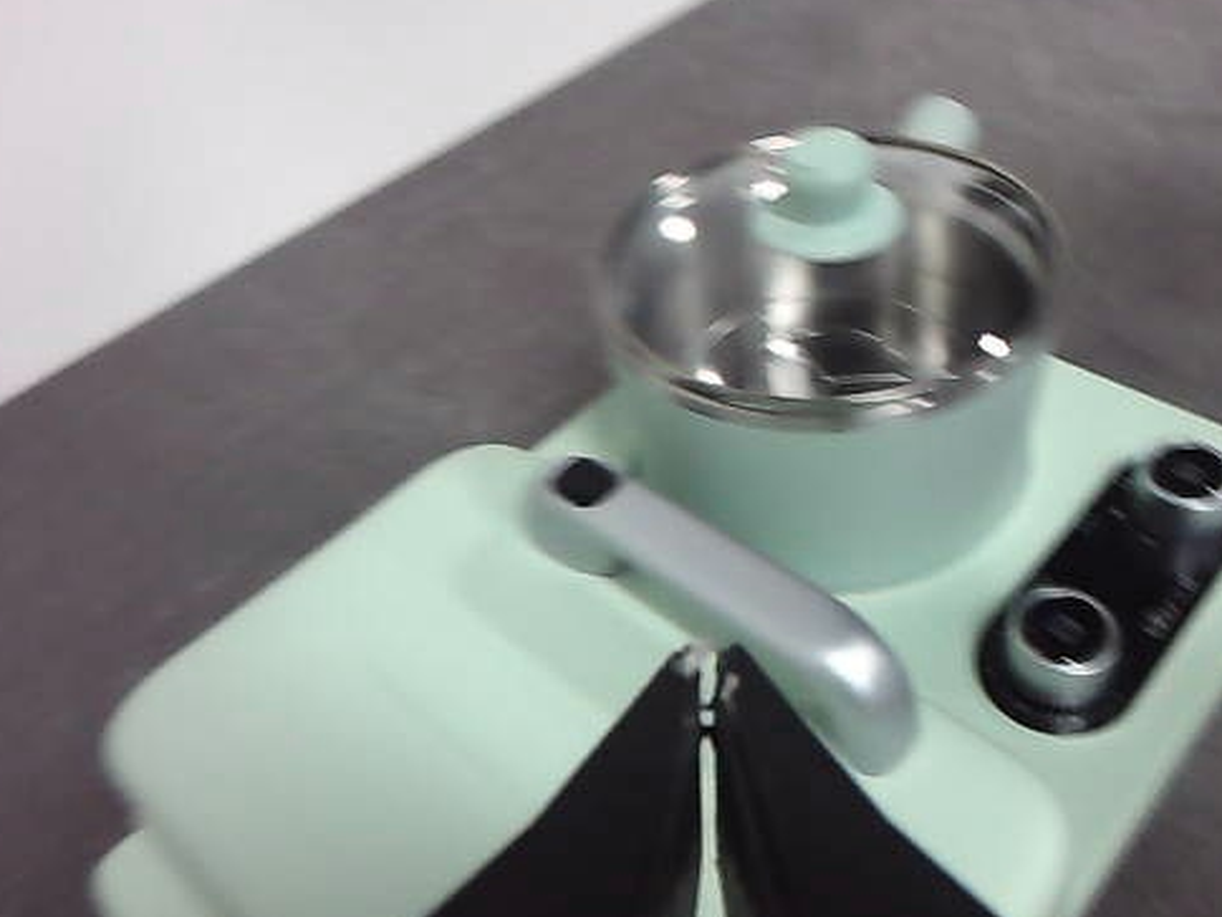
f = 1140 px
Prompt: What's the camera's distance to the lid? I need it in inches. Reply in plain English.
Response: The camera is 17.0 in from the lid.

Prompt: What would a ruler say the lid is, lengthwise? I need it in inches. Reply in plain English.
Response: 6.1 in, roughly.

